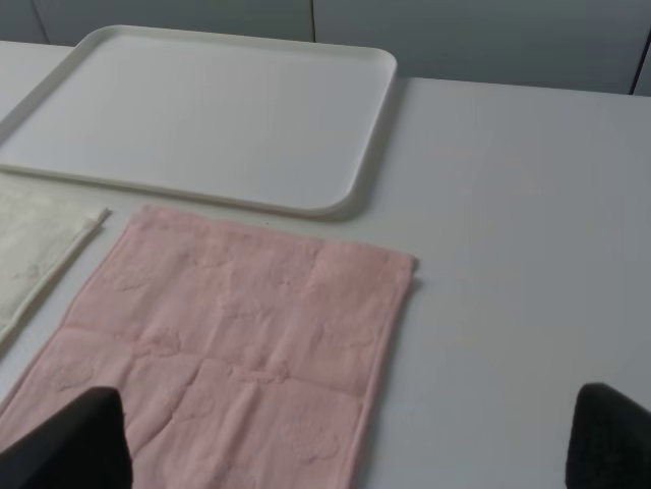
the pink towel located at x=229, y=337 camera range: 43.4 centimeters.
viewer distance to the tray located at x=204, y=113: 63.1 centimeters.
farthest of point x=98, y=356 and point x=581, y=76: Point x=581, y=76.
